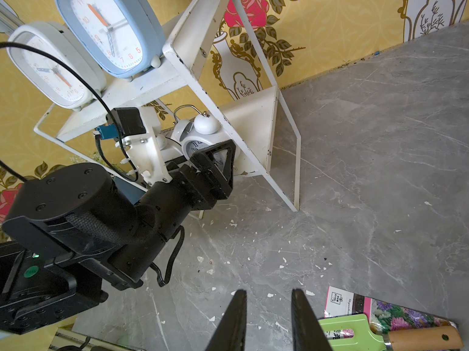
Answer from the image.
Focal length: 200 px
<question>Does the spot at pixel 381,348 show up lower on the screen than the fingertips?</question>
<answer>Yes.</answer>
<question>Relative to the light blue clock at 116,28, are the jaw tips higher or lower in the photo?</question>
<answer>The jaw tips are lower in the photo.</answer>
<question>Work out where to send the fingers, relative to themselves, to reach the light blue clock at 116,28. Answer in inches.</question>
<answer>6.5 inches to the left, 5.1 inches up and 8.2 inches forward from the fingertips.</answer>
